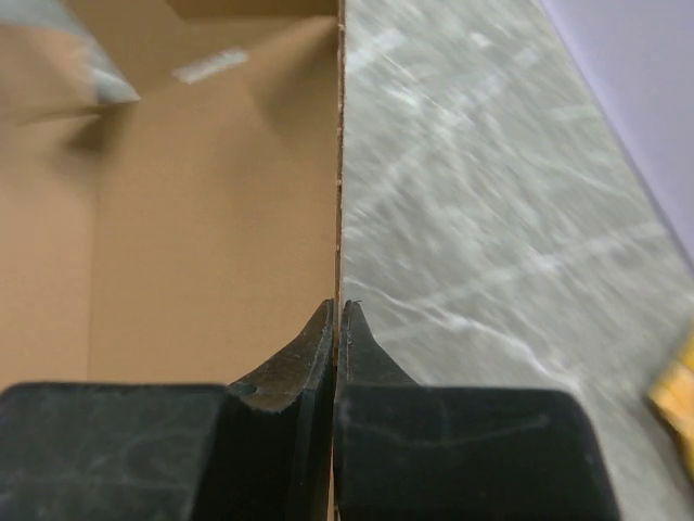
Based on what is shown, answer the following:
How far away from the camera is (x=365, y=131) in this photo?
15.88 inches

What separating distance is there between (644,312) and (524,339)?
0.152 meters

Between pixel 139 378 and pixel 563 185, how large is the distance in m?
0.427

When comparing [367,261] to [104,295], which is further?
[367,261]

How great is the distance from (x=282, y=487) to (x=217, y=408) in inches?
1.23

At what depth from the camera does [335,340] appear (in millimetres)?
107

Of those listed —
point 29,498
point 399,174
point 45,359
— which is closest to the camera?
point 29,498

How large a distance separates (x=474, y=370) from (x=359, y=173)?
0.703 ft

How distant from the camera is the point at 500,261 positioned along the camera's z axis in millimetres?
421

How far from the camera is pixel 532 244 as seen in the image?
0.431 m

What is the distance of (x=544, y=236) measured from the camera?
436mm

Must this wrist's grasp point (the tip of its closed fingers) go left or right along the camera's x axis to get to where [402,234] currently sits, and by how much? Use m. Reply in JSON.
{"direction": "right", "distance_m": 0.050}

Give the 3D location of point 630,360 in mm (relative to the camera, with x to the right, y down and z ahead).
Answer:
(289, 107, 443)

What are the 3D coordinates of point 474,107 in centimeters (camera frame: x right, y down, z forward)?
(12.2, -15.3, 43.4)

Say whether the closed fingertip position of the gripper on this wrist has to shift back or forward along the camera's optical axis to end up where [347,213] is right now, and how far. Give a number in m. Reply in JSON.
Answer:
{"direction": "forward", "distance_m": 0.241}

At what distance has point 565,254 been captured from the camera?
1.441 feet

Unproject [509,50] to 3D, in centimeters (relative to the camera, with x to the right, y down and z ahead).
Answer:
(16.5, -22.2, 45.2)

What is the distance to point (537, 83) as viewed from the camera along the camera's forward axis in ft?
1.496

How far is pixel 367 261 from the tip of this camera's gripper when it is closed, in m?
0.241

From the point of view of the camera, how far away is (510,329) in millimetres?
415

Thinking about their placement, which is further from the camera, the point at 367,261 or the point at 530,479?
the point at 367,261

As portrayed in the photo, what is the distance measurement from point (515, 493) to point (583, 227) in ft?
1.579

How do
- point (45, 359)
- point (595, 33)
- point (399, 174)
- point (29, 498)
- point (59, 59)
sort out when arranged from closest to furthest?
point (29, 498), point (45, 359), point (59, 59), point (399, 174), point (595, 33)

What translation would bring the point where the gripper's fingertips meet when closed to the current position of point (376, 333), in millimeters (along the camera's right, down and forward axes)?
(25, 49, 234)

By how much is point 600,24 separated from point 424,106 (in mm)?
211

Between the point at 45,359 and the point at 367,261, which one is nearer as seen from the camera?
the point at 45,359

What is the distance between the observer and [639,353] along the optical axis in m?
0.447
